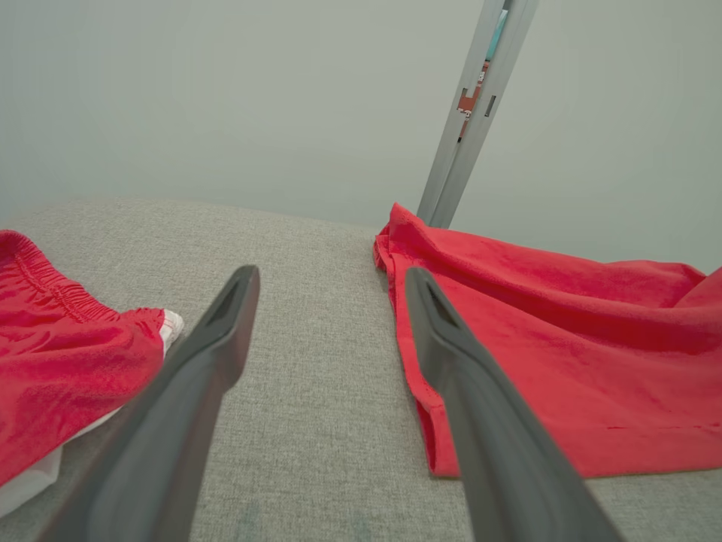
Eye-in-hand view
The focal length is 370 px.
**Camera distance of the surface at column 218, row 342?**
7.5 cm

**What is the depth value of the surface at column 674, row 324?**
30.0 cm

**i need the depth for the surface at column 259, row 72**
57.4 cm

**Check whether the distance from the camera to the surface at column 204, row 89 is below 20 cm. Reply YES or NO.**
NO

